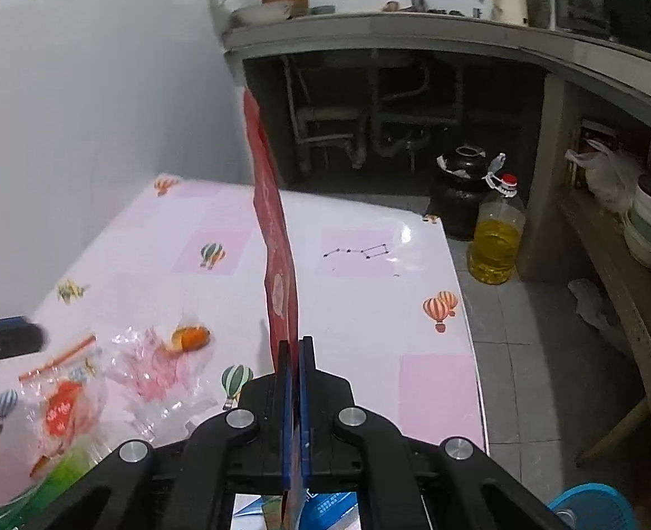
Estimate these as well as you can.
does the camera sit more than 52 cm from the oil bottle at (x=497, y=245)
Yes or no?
yes

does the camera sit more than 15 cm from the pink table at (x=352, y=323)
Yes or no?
yes

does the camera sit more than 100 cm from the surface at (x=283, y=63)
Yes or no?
yes

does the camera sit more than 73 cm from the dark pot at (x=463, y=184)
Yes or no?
yes

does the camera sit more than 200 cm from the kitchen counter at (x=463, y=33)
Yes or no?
no

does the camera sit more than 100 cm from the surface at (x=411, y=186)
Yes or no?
yes

